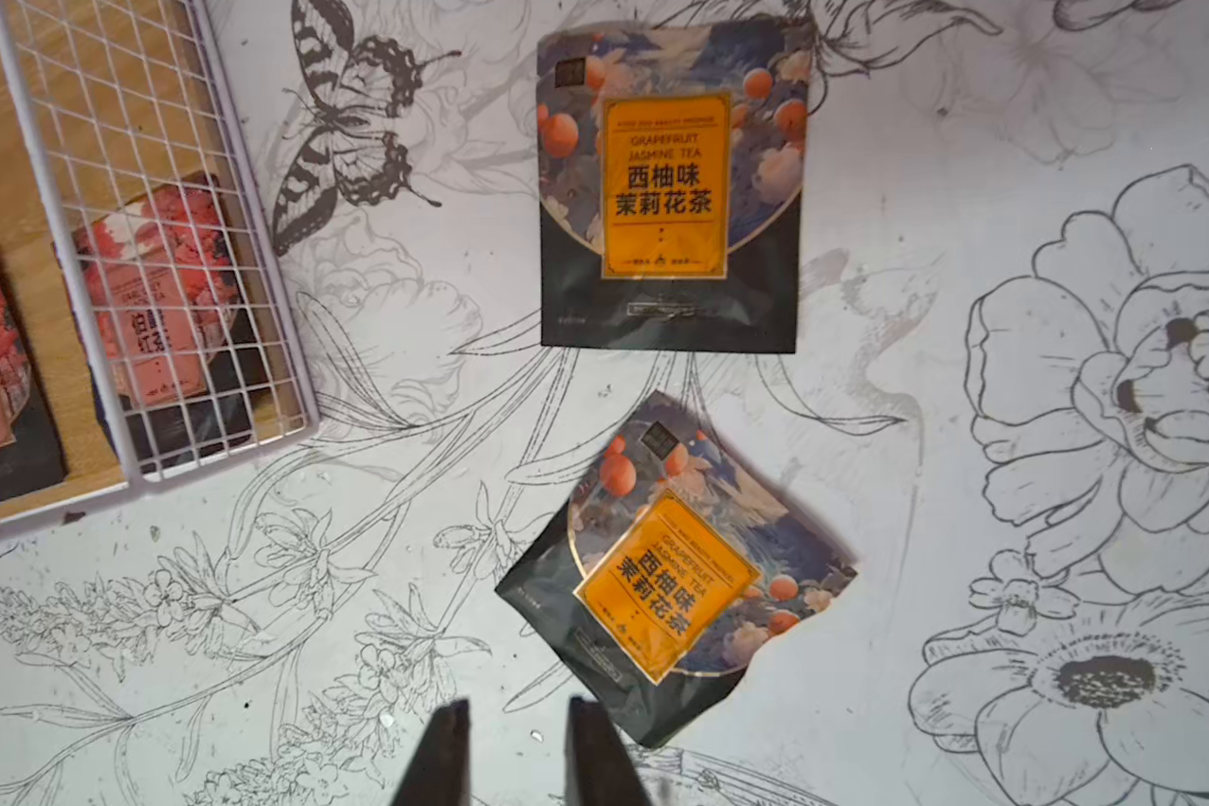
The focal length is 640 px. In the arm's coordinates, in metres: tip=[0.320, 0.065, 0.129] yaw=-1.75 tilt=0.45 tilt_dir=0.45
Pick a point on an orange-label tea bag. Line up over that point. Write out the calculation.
Orange-label tea bag: pixel (674, 574)
Going straight down, the gripper lands at: (620, 508)
Error right in the image ≈ 0.018 m
Error up in the image ≈ -0.018 m
Image right, in the arm's axes = (cos(yaw), sin(yaw)) = (cos(-1.75), sin(-1.75)) = (-0.178, -0.984)
Image up, in the arm's axes = (-sin(yaw), cos(yaw)) = (0.984, -0.178)
Move = error right · image right + error up · image up = 0.018 · (-0.178, -0.984) + (-0.018) · (0.984, -0.178) = (-0.021, -0.015) m
Goal = tip + move = (0.320, 0.065) + (-0.021, -0.015) = (0.299, 0.050) m
Distance to move = √((-0.021)² + (-0.015)²) = 0.026 m
Already lined up (within 0.02 m)? 0.026 ≥ 0.02, so no
